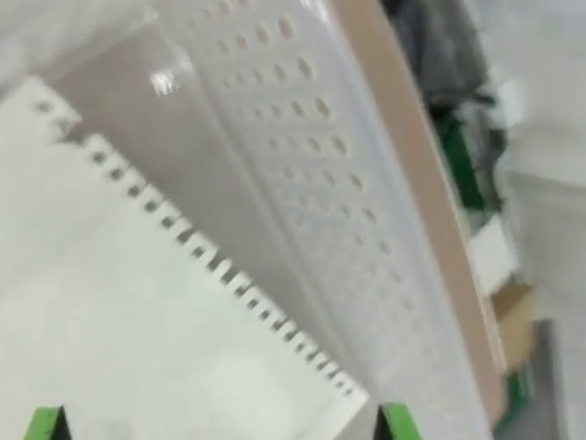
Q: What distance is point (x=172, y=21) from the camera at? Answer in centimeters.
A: 16.8 cm.
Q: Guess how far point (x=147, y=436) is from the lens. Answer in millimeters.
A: 199 mm.
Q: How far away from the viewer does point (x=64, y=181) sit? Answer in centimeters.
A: 16.8 cm.
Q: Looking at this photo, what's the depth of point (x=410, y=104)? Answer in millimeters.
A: 241 mm.
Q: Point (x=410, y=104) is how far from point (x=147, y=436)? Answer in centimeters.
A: 18.5 cm.
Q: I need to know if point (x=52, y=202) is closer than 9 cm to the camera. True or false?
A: False.
